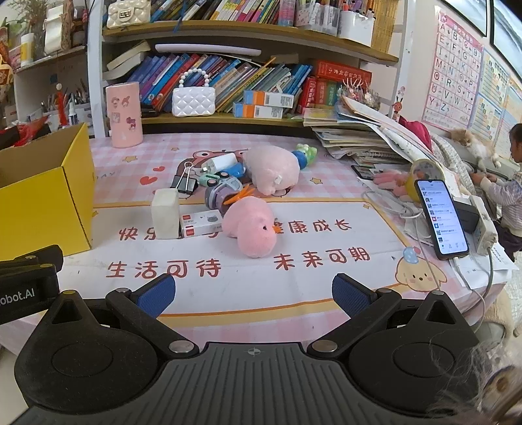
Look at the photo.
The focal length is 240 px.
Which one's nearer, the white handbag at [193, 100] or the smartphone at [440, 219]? The smartphone.
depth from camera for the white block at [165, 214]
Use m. 0.266 m.
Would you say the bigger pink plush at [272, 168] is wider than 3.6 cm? Yes.
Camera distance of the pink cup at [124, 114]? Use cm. 46.7 cm.
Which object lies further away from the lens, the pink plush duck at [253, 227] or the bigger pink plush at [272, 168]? The bigger pink plush.
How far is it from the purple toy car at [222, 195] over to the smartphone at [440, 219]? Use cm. 36.1 cm.
